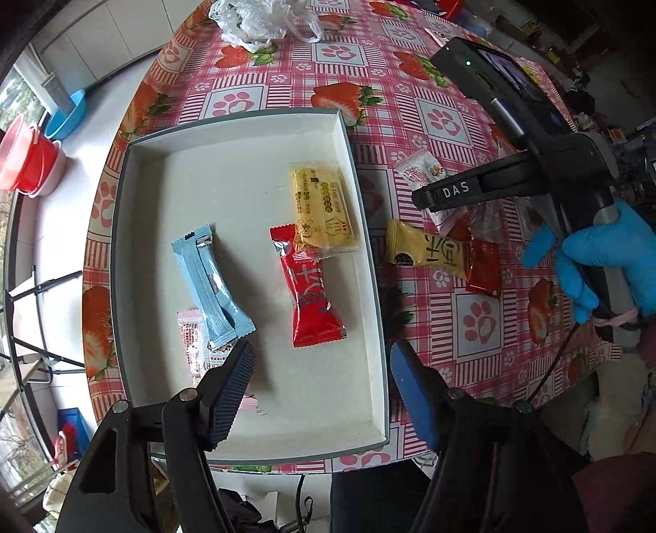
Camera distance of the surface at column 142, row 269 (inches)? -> Roughly 6.9 in
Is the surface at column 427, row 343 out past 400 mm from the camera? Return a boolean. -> False
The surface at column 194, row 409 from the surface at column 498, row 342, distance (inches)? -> Roughly 10.4 in
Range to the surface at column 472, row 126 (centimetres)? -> Roughly 23.6 cm
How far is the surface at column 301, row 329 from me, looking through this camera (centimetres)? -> Roughly 17.1 cm
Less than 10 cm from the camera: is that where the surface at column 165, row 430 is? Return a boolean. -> True
